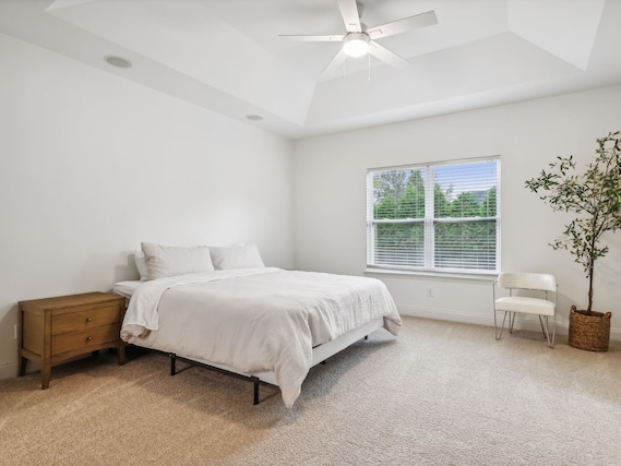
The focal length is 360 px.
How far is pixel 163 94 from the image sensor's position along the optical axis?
158 inches

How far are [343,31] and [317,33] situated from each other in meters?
0.26

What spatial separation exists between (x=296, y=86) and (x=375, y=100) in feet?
3.37

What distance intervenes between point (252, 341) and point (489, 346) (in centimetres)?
257

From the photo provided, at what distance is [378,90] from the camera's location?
435 centimetres

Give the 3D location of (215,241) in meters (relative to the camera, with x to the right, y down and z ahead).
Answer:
(-1.24, 0.11, 4.65)

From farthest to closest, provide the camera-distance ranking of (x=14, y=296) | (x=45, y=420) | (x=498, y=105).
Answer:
(x=498, y=105)
(x=14, y=296)
(x=45, y=420)

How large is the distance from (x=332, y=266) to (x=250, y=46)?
3290mm

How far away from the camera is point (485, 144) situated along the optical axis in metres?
4.43

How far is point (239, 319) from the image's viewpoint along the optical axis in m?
2.47

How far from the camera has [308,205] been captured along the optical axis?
587 cm

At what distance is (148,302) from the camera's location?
9.78ft

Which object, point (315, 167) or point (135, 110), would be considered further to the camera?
point (315, 167)

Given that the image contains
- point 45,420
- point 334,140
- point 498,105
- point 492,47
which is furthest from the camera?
point 334,140

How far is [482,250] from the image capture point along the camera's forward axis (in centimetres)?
450

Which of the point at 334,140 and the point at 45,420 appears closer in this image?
the point at 45,420

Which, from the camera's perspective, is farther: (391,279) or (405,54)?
(391,279)

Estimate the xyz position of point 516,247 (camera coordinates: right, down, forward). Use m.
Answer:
(2.47, 0.17, 4.24)

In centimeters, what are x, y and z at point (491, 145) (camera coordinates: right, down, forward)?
(224, -108, 439)

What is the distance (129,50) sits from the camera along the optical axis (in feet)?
10.0

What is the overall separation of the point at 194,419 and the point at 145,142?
2.91 meters

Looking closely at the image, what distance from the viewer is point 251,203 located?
17.1ft

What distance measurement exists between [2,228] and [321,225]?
3.93 metres
